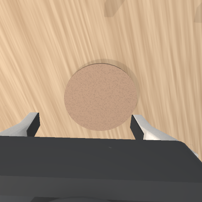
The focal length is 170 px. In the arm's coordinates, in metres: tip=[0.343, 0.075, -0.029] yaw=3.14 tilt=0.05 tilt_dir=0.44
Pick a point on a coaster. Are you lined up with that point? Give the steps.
Coaster: pixel (100, 97)
Where the gripper would land: (87, 93)
Offset right in the picture ≈ 0.015 m
Offset up in the picture ≈ -0.004 m
Picture right, in the arm's axes = (cos(yaw), sin(yaw)) = (cos(3.14), sin(3.14)) = (-1.000, 0.002)
Picture up, in the arm's axes = (-sin(yaw), cos(yaw)) = (-0.002, -1.000)
Move = offset right × picture right + offset up × picture up = 0.015 × (-1.000, 0.002) + (-0.004) × (-0.002, -1.000) = (-0.015, 0.004) m
Target = tip + move = (0.343, 0.075) + (-0.015, 0.004) = (0.328, 0.079) m
Distance to move = √((-0.015)² + 0.004²) = 0.016 m
Lined up (within 0.02 m)? 0.016 < 0.02, so yes
